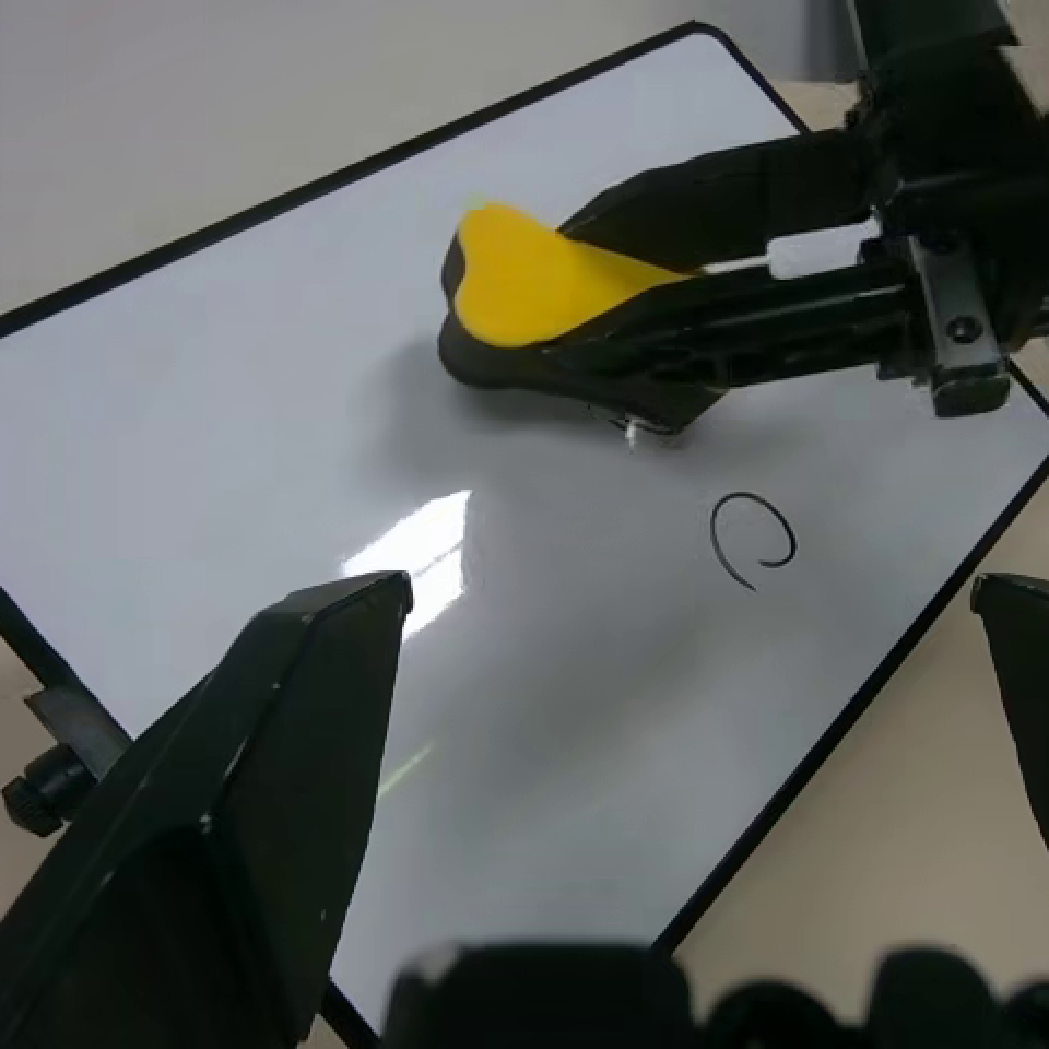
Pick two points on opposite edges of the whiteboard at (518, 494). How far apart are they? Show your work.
Actual size ≈ 19.0 cm
Opposite edges: (280, 214), (775, 797)
Apparent size = sqrt((775 - 280)^2 + (797 - 214)^2) = 765 px
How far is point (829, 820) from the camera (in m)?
0.214
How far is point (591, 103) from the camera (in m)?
0.271
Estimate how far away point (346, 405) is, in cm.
20.4
